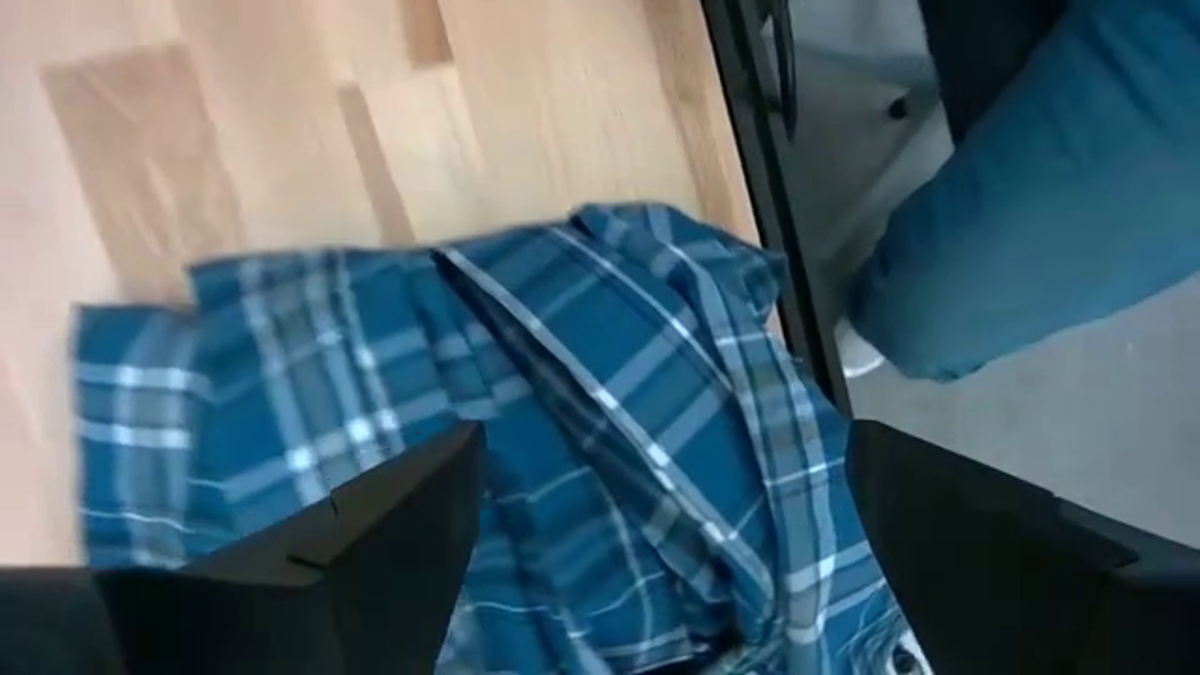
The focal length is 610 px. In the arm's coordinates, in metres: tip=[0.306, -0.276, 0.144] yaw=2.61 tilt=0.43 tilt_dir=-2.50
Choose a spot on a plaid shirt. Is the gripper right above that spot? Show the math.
Plaid shirt: pixel (572, 330)
Going straight down, the gripper lands at: (622, 430)
Error right in the picture: about -0.011 m
Error up in the picture: about 0.023 m
Picture right, in the arm's axes = (cos(yaw), sin(yaw)) = (cos(2.61), sin(2.61)) = (-0.862, 0.507)
Picture up, in the arm's axes = (-sin(yaw), cos(yaw)) = (-0.507, -0.862)
Move = error right * picture right + error up * picture up = -0.011 * (-0.862, 0.507) + 0.023 * (-0.507, -0.862) = (-0.002, -0.025) m
New position = tip + move = (0.306, -0.276) + (-0.002, -0.025) = (0.304, -0.301) m
Distance to move = sqrt((-0.002)^2 + (-0.025)^2) = 0.025 m
Lined up (within 0.02 m)? 0.025 >= 0.02, so no
